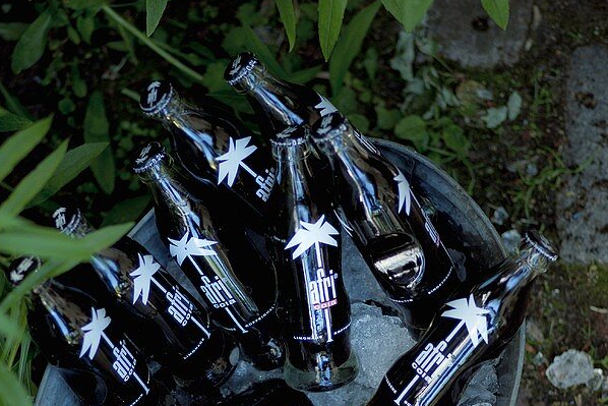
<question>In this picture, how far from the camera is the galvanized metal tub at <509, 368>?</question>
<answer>86.5 centimetres</answer>
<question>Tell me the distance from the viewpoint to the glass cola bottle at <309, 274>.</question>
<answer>86.8 centimetres</answer>
